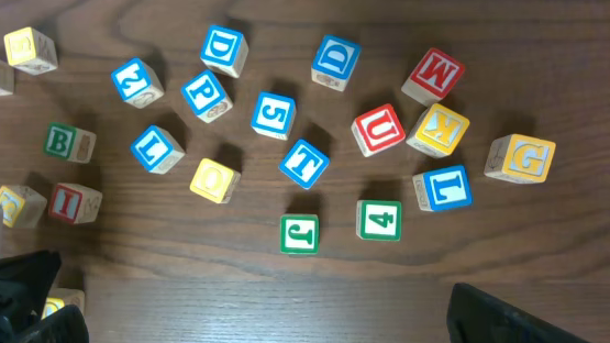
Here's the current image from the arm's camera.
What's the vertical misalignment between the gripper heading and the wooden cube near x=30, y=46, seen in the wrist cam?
up: 2.4 in
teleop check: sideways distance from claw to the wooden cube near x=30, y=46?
left: 8.3 in
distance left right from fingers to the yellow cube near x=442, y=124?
right: 5.6 in
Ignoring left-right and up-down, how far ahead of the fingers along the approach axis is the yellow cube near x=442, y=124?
roughly 7.8 in
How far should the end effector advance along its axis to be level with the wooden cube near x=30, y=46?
roughly 11.0 in
